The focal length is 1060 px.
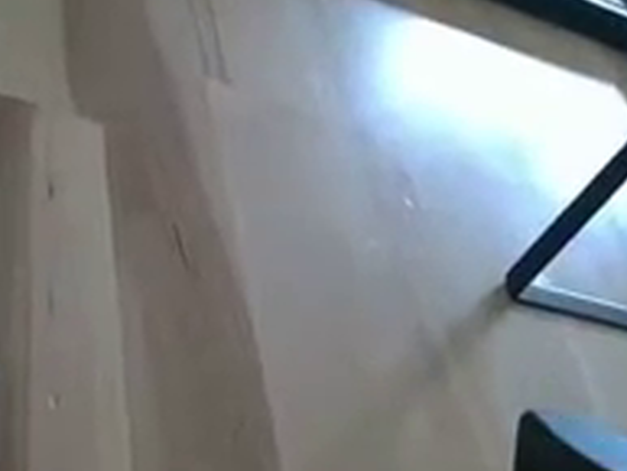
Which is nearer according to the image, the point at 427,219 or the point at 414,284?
the point at 414,284

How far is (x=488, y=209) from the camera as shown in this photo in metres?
0.45

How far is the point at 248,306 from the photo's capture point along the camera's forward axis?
1.061 ft

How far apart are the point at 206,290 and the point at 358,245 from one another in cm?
7.8

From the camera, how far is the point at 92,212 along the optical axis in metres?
0.32

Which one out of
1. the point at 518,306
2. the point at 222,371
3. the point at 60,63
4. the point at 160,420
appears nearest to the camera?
the point at 160,420

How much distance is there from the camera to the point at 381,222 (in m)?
0.40

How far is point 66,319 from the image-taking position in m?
0.28

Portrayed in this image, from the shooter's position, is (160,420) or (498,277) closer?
(160,420)

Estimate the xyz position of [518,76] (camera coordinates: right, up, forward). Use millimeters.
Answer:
(101, 80, 561)

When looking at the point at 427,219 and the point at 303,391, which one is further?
the point at 427,219

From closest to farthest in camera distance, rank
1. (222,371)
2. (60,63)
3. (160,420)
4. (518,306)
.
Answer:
(160,420), (222,371), (60,63), (518,306)

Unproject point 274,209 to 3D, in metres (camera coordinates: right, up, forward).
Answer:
(-0.015, 0.009, 0.368)

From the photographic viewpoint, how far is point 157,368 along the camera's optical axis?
285mm

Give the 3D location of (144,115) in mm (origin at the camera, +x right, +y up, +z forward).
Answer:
(-60, 42, 369)

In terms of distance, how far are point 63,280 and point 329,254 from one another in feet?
0.35

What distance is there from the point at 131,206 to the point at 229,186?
4.5cm

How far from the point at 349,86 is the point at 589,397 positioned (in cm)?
16.5

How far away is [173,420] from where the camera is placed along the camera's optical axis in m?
0.27

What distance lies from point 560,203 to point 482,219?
63mm

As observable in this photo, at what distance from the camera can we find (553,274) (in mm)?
434

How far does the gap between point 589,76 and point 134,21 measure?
0.30m

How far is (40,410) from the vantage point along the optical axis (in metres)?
0.25
